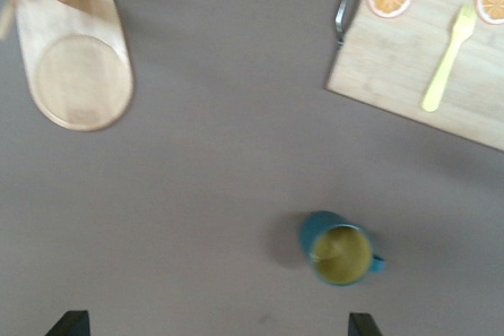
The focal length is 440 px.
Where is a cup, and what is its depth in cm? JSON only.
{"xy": [337, 246], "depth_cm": 62.3}
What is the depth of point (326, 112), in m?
0.628
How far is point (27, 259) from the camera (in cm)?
62.8
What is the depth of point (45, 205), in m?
0.620
